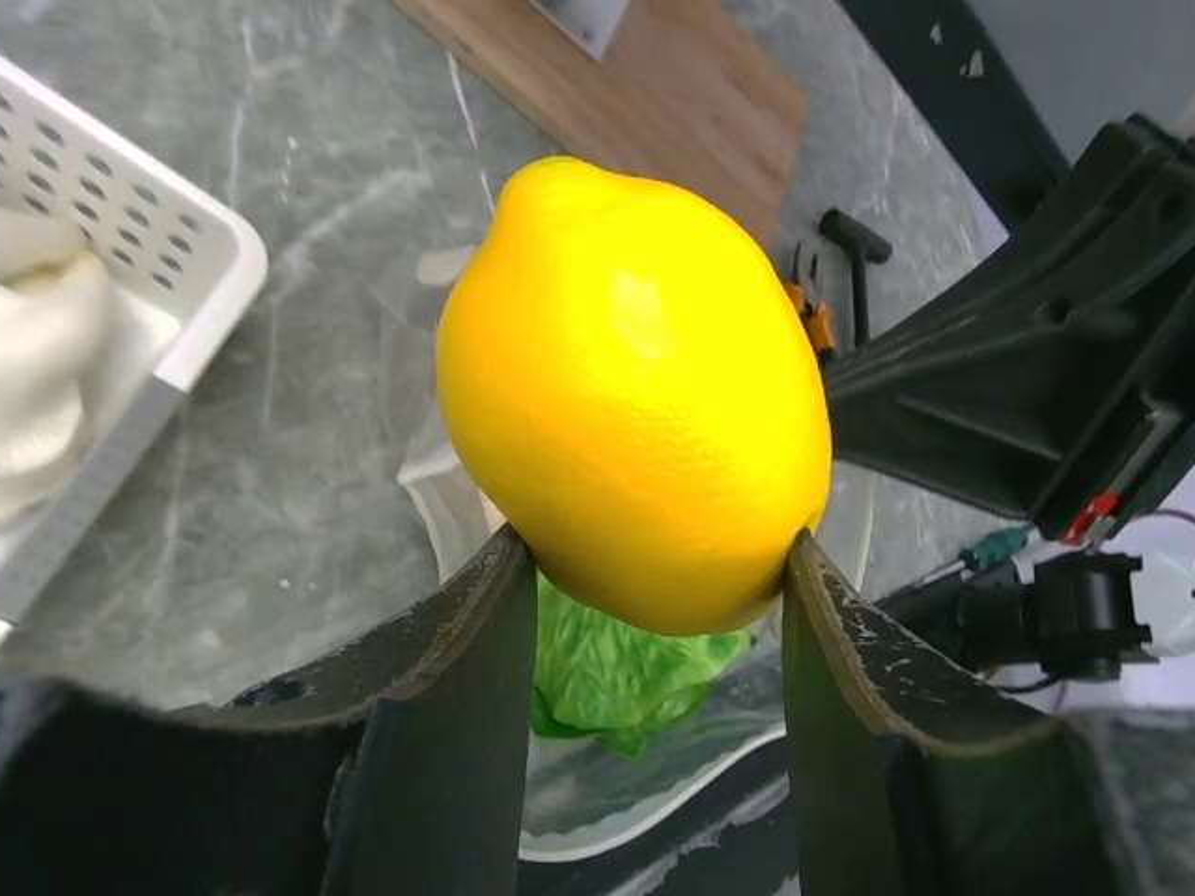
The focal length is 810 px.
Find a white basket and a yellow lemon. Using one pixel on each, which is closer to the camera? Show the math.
White basket: at (32, 157), depth ≈ 26.9 cm
Yellow lemon: at (632, 381), depth ≈ 11.3 cm
Depths: 11.3 < 26.9
Closer: yellow lemon
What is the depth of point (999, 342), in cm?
20.4
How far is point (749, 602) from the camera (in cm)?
13.4
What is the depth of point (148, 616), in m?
0.302
